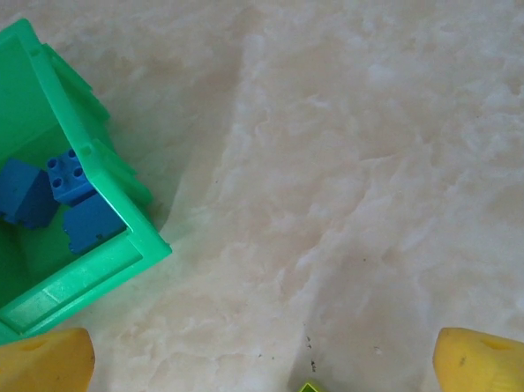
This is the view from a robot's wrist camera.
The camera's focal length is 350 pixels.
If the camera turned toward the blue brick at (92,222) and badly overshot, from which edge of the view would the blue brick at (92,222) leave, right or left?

Right.

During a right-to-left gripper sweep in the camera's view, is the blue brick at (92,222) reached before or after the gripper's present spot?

After.

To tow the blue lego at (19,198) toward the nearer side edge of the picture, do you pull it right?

No.

